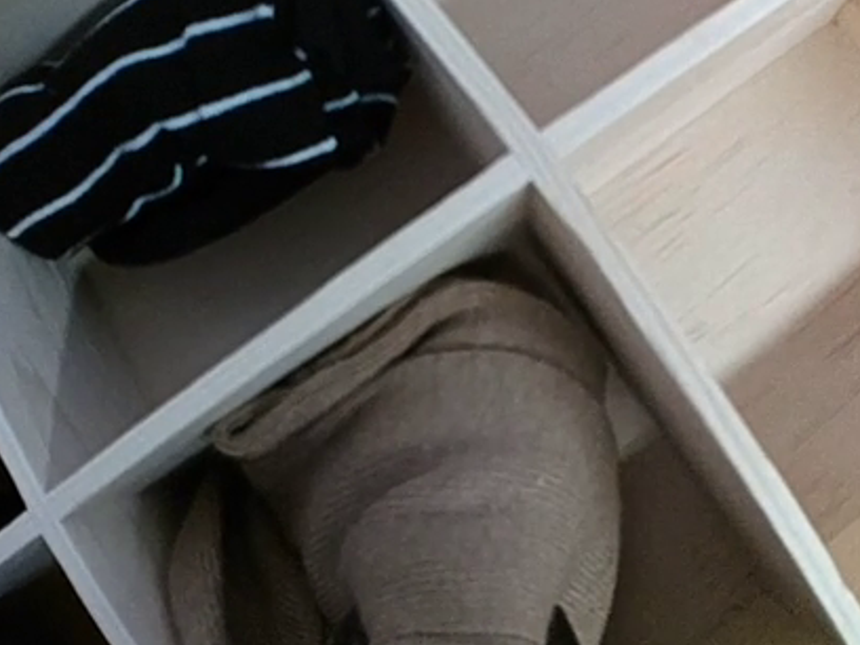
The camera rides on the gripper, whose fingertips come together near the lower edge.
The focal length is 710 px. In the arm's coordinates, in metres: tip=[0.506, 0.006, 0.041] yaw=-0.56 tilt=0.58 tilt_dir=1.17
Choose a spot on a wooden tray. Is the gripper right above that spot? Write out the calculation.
Wooden tray: at (823, 338)
Going straight down, the gripper lands at: (454, 635)
Gap right in the picture ≈ 0.068 m
Gap up in the picture ≈ 0.042 m
Picture right, in the arm's axes = (cos(yaw), sin(yaw)) = (cos(-0.56), sin(-0.56)) = (0.847, -0.531)
Picture up, in the arm's axes = (-sin(yaw), cos(yaw)) = (0.531, 0.847)
Move = gap right × picture right + gap up × picture up = 0.068 × (0.847, -0.531) + 0.042 × (0.531, 0.847) = (0.080, -0.001) m
New position = tip + move = (0.506, 0.006) + (0.080, -0.001) = (0.586, 0.005) m
Distance to move = √(0.080² + (-0.001)²) = 0.080 m
Lined up (within 0.02 m)? 0.080 ≥ 0.02, so no
